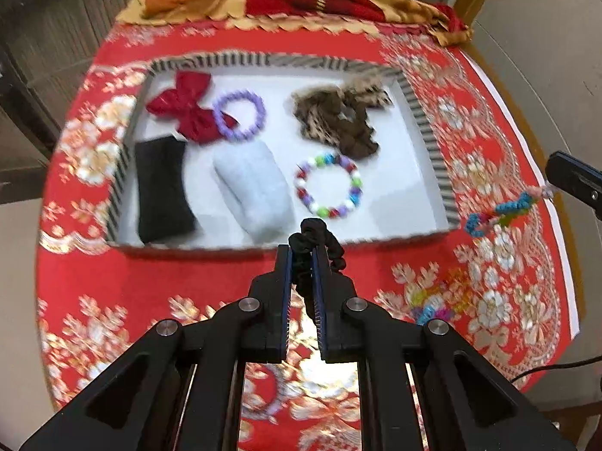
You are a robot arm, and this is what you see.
Which is closer to the camera if you compare the black pouch at (160, 190) and the red bow at (185, 103)? The black pouch.
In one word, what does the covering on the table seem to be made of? Fabric
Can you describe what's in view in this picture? A black gripper is holding a dark hair tie over a table with a red, flower-patterned covering. Behind it is a shallow white box with striped edges, holding hair accessories, a beaded bracelet and a couple of soft cloth items. Another black device at the right edge has a colourful item at its tip.
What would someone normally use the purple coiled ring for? It looks like a hair tie, used for holding hair back.
